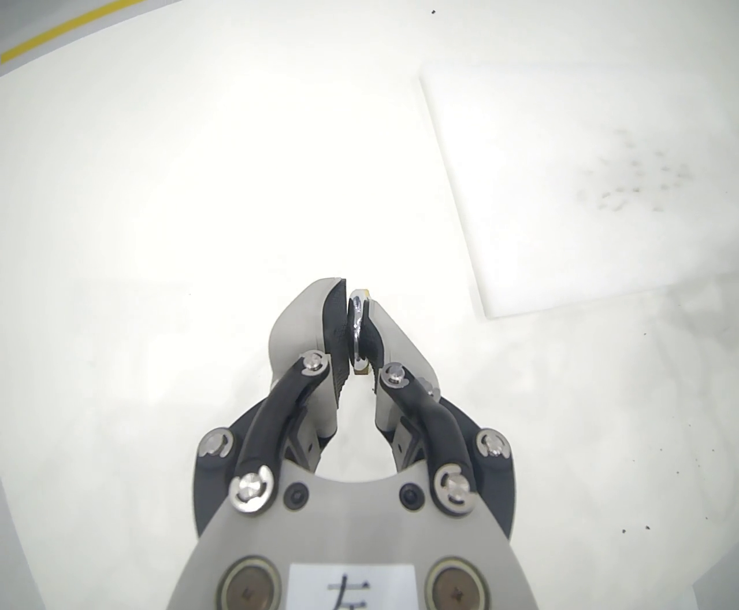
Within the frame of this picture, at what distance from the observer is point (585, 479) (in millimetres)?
175

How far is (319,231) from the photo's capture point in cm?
18.7

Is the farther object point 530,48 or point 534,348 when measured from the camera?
point 530,48

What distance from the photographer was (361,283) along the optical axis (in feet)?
0.601

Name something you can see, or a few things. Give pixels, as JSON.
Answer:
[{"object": "padlock", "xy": [357, 331]}]

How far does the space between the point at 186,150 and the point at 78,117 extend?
10.2 centimetres

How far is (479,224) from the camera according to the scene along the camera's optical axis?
19.4 centimetres

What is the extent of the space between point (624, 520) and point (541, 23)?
0.407m

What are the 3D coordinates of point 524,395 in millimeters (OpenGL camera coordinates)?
(101, -59, -180)

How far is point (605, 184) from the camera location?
20.5 centimetres

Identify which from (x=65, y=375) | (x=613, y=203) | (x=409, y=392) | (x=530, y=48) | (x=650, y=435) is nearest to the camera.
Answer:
(x=409, y=392)

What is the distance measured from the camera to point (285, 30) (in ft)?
0.695

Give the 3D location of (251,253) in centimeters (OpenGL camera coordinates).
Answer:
(-7.9, 3.4, -18.1)

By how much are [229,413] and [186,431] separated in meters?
0.029

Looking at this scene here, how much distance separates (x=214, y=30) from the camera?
0.681ft

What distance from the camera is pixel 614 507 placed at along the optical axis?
0.569ft

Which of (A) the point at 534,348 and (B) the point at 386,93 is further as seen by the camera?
(B) the point at 386,93

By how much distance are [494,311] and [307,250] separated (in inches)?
5.18
